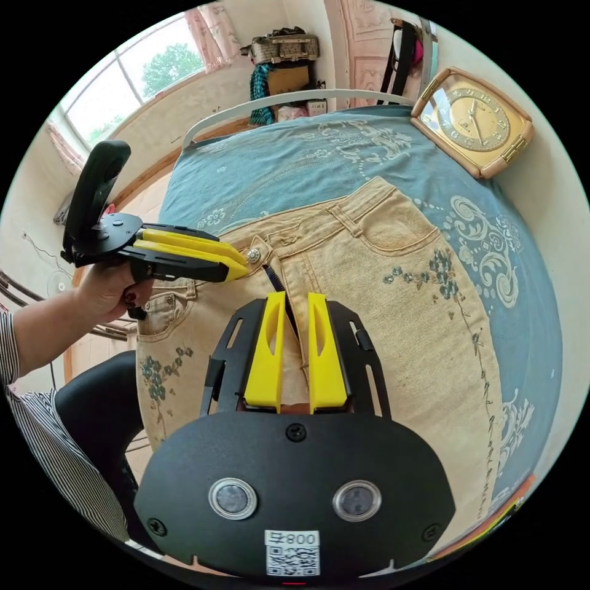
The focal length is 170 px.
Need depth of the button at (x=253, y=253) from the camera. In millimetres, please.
233 mm or so.
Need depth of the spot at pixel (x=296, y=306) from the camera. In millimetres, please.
Roughly 199 mm.
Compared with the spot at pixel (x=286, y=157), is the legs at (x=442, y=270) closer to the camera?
Yes
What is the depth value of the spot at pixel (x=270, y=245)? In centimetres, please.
The depth is 23.7 cm.
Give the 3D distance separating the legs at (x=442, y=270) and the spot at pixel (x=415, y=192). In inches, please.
About 7.2 in, straight-line.
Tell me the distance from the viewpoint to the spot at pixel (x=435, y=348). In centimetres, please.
That's 16.9 cm.
